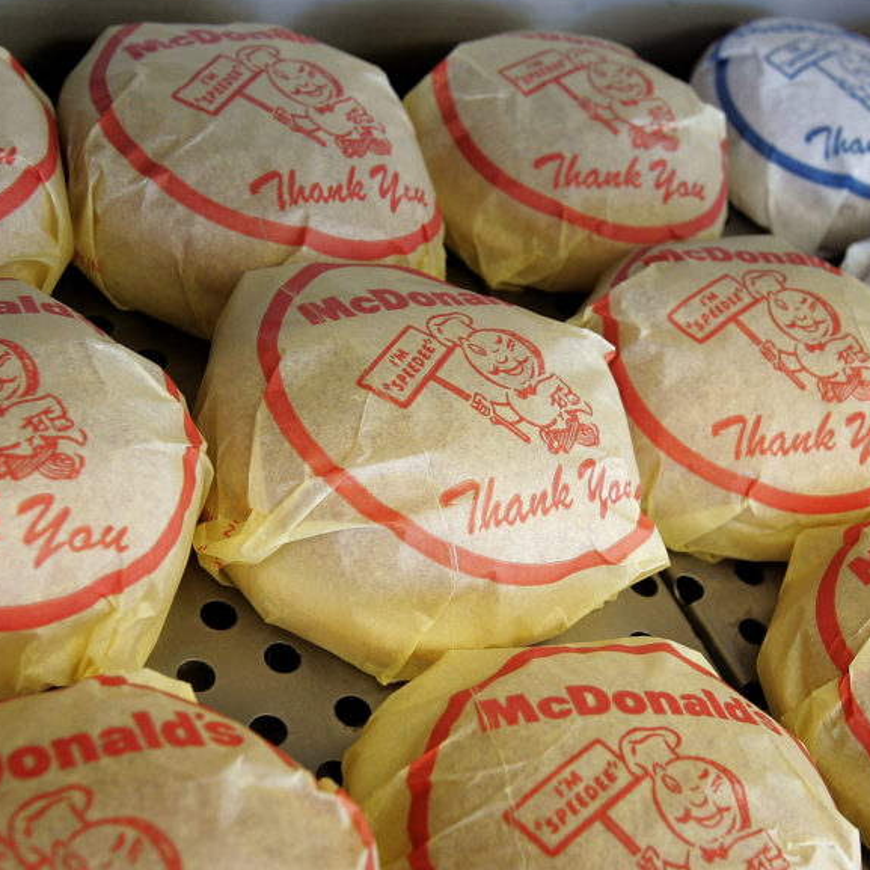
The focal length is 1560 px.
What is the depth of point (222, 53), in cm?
40.6
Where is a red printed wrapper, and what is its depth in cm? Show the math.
Pixel: (413, 463)
Edge pixels: (205, 380), (659, 566)
Span in pixels = sqrt((659 - 205)^2 + (566 - 380)^2) = 491 px
Real span ≈ 11.0 cm
Depth = focal length * real span / span in pixels = 1560 * 11.0 / 491 = 34.9 cm
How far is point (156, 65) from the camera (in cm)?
39.7
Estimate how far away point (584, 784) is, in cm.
31.0
